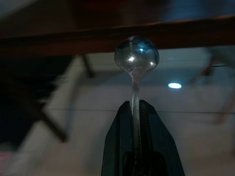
Operator: What distance separates the spot at pixel column 52, row 150 from the spoon seen at column 136, row 59? (in inches) Answer in JSON.
Robot: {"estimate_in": 37}
Operator: What's the distance from my viewpoint to the spoon seen at column 136, row 59? (in inches) Answer in JSON.
Robot: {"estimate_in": 5}
Operator: What depth would a depth sensor at the camera report for the spot at pixel column 225, row 126? (in inches) Answer in JSON.
Robot: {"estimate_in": 32}
Operator: Can you tell me whether the spot at pixel column 125, row 121 or the spot at pixel column 52, row 150 is closer to the camera? Answer in JSON.
Robot: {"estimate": "spot at pixel column 125, row 121"}
Operator: Which of the spot at pixel column 67, row 166 or the spot at pixel column 155, row 125 is the shorter distance from the camera? Answer in JSON.
Robot: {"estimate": "spot at pixel column 155, row 125"}
Operator: What's the depth to the spot at pixel column 207, row 126? (in inches) Answer in JSON.
Robot: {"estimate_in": 32}
